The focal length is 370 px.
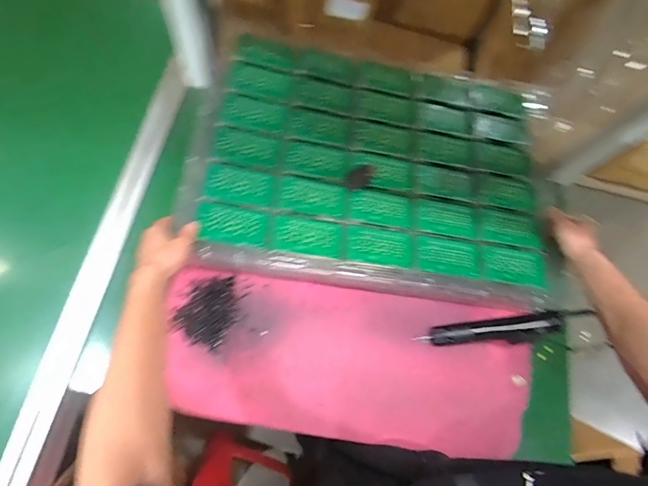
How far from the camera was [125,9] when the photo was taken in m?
0.882

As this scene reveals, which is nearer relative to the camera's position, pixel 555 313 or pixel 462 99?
pixel 555 313

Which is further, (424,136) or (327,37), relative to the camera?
(327,37)

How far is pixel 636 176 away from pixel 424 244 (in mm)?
1452

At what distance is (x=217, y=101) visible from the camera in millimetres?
623

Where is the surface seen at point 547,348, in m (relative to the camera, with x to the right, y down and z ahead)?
(0.401, 0.189, 0.656)

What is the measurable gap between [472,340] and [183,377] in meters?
0.460

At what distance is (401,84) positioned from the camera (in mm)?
689

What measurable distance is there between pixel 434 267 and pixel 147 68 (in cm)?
88.7

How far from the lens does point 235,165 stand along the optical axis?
592 millimetres

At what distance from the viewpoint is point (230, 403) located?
0.554m

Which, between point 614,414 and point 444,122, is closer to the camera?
point 444,122

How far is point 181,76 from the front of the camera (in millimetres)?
663

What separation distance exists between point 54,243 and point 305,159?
702mm

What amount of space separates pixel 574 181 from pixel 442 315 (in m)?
1.526

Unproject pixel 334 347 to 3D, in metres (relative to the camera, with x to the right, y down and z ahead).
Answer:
(0.017, 0.172, 0.600)

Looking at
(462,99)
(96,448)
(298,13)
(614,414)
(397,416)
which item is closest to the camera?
(96,448)

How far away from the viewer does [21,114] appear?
32.94 inches

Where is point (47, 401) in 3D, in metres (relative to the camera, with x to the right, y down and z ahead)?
(-0.404, 0.231, 0.534)

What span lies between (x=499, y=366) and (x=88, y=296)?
68.7 cm

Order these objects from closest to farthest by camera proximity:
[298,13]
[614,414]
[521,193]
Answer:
[521,193] → [298,13] → [614,414]

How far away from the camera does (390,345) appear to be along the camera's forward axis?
0.613 metres

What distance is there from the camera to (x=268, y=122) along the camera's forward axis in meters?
0.629
